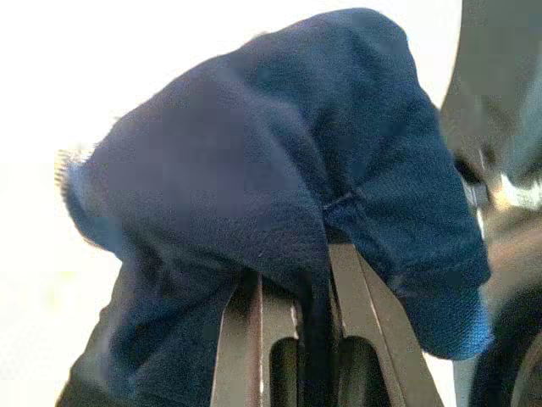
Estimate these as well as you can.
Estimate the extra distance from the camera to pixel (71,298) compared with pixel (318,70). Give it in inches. How much farther pixel (71,298) is than pixel (318,70) from the camera: 6.8 inches.
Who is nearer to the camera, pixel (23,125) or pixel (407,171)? In the comparison between pixel (23,125) and pixel (407,171), the closer to the camera is pixel (407,171).
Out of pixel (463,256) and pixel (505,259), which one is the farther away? Comparing how far pixel (463,256) and pixel (505,259) are from the camera, the farther is pixel (505,259).
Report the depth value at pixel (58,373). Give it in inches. From the lens, pixel (58,373) is about 10.0 inches away.
